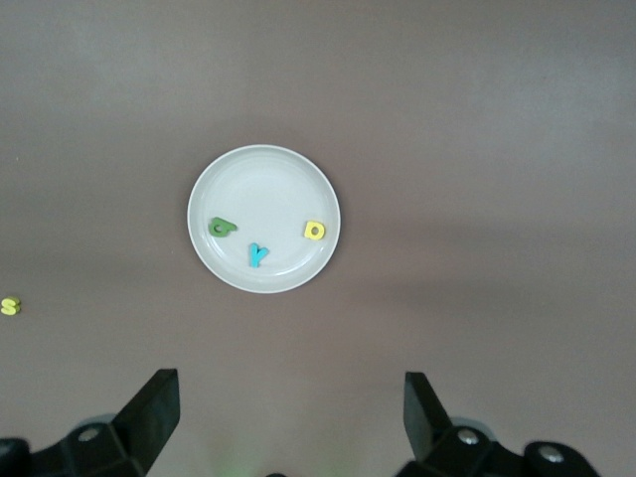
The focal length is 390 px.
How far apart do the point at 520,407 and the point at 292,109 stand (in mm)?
587

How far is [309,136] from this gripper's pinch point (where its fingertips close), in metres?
0.389

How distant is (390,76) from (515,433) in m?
0.603

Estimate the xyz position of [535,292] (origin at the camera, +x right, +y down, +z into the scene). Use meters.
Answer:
(0.320, 0.079, 0.570)

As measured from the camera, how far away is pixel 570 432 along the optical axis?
64.0 cm

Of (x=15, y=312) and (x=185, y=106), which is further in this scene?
(x=15, y=312)

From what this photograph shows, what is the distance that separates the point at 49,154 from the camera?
0.497 m

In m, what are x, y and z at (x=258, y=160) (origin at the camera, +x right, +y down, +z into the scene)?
(-0.080, -0.103, 0.497)

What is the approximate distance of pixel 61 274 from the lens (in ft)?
1.779

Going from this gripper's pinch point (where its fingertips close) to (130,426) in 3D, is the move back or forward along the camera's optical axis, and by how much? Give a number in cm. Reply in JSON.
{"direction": "back", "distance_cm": 5.1}

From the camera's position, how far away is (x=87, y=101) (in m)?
0.481

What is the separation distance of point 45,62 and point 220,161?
24.4cm

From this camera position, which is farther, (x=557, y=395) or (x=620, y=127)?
(x=557, y=395)

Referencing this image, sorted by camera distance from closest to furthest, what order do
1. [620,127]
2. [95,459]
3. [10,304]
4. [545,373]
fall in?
[95,459], [620,127], [10,304], [545,373]

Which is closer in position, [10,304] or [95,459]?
[95,459]

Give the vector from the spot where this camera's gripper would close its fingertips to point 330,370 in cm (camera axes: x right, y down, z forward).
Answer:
(2.6, 14.2, 43.2)

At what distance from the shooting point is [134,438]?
115mm

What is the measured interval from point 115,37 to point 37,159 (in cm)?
19.0

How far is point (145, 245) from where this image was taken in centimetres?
53.4

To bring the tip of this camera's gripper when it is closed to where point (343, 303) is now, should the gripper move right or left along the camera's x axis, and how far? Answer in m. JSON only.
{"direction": "right", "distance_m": 0.044}

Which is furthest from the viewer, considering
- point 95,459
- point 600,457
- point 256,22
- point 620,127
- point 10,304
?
point 600,457

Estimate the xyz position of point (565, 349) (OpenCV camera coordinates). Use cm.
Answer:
(38.5, 17.1, 59.7)

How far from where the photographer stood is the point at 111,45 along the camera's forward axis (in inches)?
18.27

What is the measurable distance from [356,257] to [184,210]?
0.246 meters

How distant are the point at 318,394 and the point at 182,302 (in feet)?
0.835

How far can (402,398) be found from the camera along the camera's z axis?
61.4 cm

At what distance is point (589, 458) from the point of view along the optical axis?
65.3 centimetres
